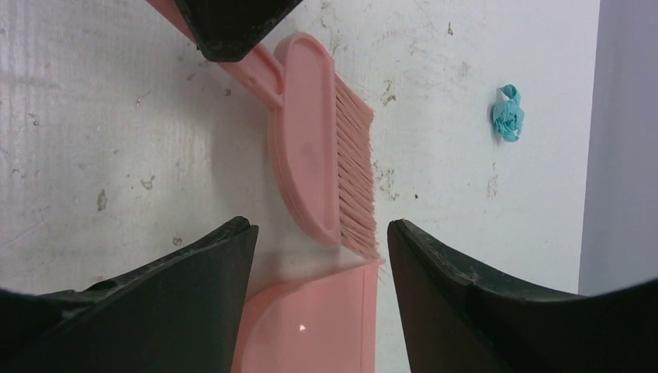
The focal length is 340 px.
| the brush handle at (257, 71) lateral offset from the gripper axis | 2.4 cm left. |
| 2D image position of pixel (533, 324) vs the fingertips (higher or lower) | Lower. |
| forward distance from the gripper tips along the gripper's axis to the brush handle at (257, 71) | 3.7 cm. |
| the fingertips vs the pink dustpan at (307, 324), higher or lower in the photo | Higher. |
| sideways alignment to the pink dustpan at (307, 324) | 1.1 cm left. |
